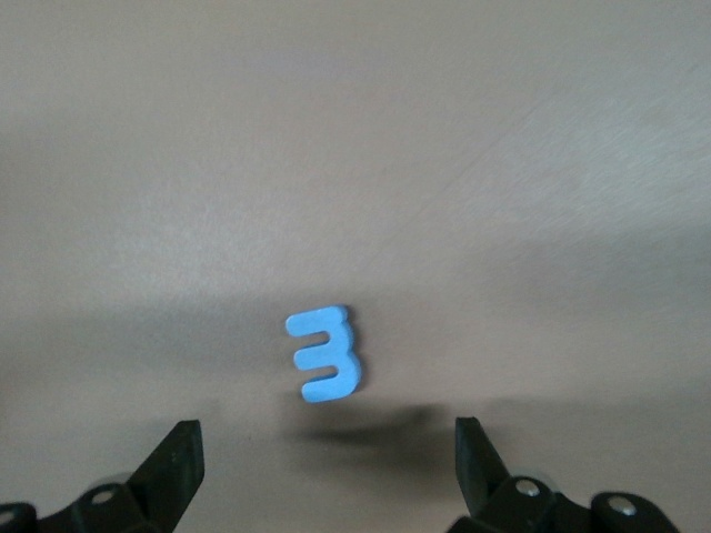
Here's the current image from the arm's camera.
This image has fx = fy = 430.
Seen from the camera, the blue letter at (x=327, y=355) lies at a depth of 17.7 cm.
In camera coordinates, the spot at (x=353, y=410) has a depth of 18.0 cm.
The spot at (x=370, y=232) sits 17.7 cm from the camera.
The camera sees the spot at (x=26, y=134) at a depth of 20.5 cm.
